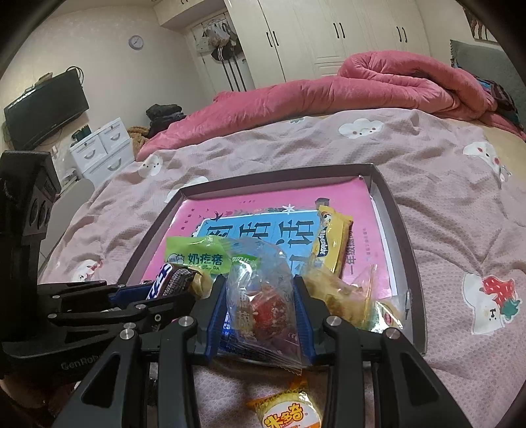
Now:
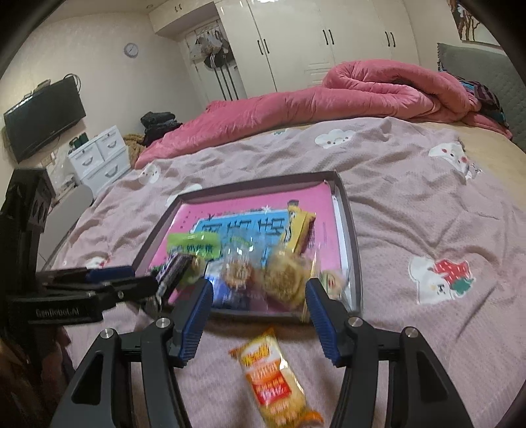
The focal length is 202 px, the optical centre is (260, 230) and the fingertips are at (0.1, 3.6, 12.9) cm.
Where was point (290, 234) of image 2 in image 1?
[326, 245]
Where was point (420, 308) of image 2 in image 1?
[477, 341]
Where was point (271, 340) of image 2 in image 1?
[305, 398]
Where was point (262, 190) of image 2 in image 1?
[281, 184]
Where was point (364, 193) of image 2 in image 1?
[406, 193]
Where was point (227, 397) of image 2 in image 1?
out of view
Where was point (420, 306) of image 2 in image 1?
[477, 338]
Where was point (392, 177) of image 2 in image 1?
[434, 176]
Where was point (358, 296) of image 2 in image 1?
[420, 333]
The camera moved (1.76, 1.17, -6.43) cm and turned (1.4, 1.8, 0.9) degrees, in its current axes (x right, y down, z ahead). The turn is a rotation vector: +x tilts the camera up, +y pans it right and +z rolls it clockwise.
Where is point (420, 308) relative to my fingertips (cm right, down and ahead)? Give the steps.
Same point in image 1: (477, 341)
Lens distortion: too large to triangulate
Depth ≈ 13.2 cm
Right of the camera ≈ 14.7 cm
Down from the camera ≈ 7.2 cm
Offset = (right, down, depth) - fingertips = (14.7, 7.2, 13.2) - (0.1, 3.6, 12.9) = (14.6, 3.6, 0.3) cm
If I closed now, would that point be between the fingertips? no
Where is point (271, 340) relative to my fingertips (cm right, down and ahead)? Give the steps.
Same point in image 1: (305, 398)
Lens distortion: too large to triangulate
Depth ≈ 15.4 cm
Right of the camera ≈ 0.9 cm
Down from the camera ≈ 9.4 cm
Offset = (right, down, depth) - fingertips = (0.9, 9.4, 15.4) - (0.1, 3.6, 12.9) = (0.8, 5.8, 2.5) cm
If I closed now, would that point be between the fingertips? no
